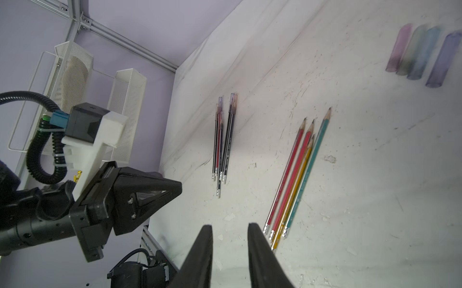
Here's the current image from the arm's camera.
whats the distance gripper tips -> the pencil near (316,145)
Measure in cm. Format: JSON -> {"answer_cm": 18.8}
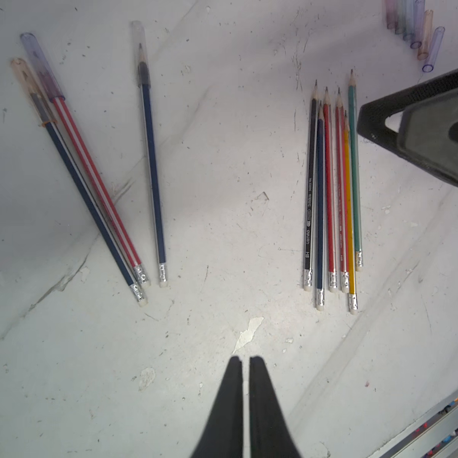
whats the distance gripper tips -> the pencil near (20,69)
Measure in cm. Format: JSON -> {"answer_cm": 25.3}
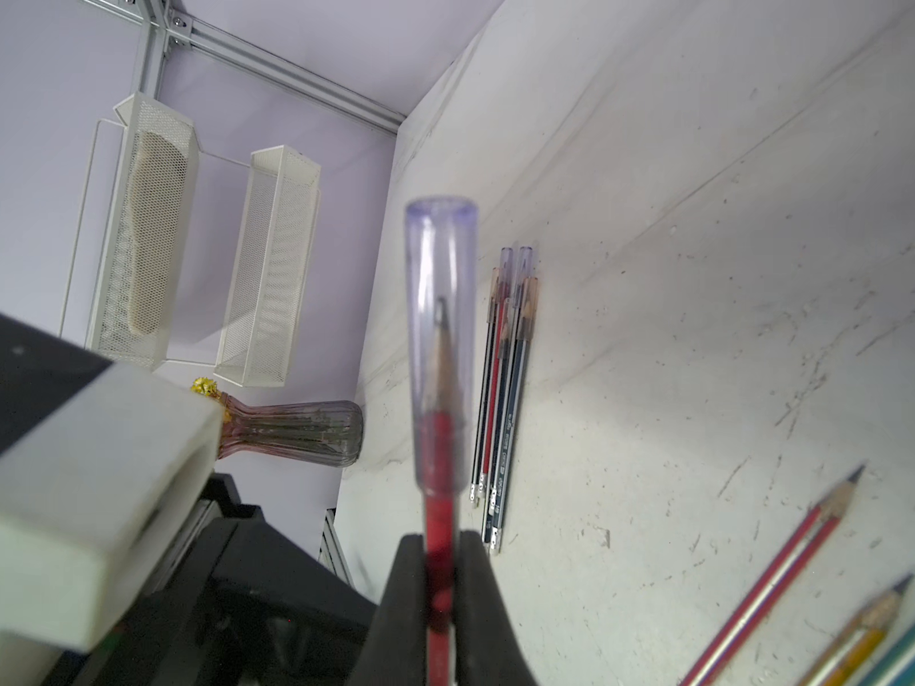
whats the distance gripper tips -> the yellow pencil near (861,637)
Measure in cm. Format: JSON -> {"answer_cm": 14.8}
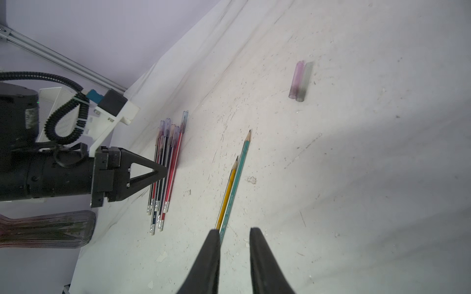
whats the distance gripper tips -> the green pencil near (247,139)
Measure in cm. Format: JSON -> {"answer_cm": 15.5}
